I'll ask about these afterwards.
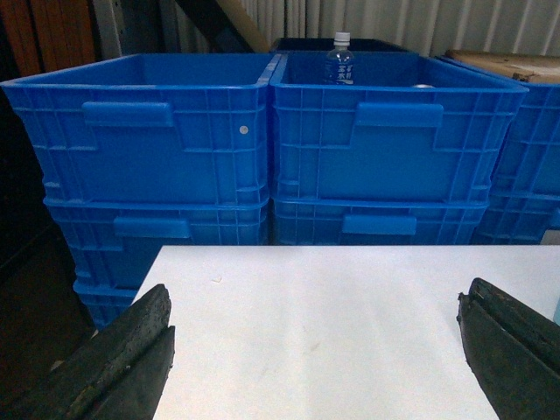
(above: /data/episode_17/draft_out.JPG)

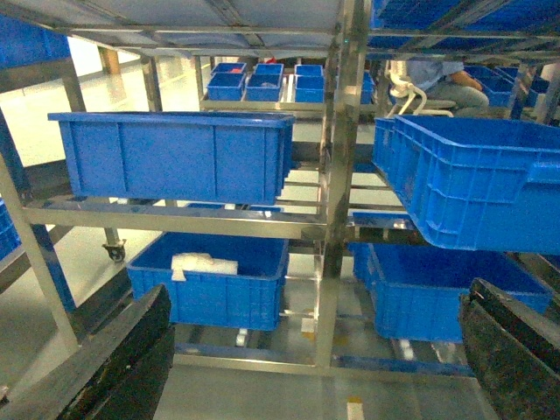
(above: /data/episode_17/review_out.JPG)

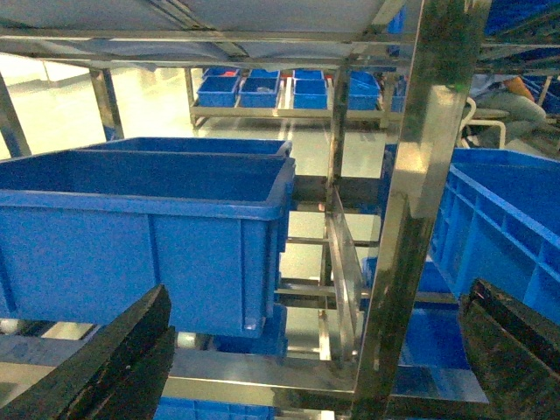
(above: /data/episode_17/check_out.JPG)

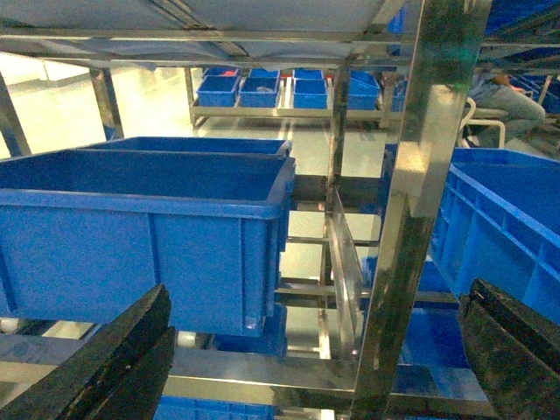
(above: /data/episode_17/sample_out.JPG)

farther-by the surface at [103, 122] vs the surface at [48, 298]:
56.3 cm
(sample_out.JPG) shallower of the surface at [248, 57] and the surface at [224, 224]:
The surface at [224, 224]
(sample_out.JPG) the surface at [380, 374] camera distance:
34.0 cm
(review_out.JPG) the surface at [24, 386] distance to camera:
112.6 cm
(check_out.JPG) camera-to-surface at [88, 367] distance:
7.1 cm
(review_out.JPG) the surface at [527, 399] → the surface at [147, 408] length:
8.7 cm
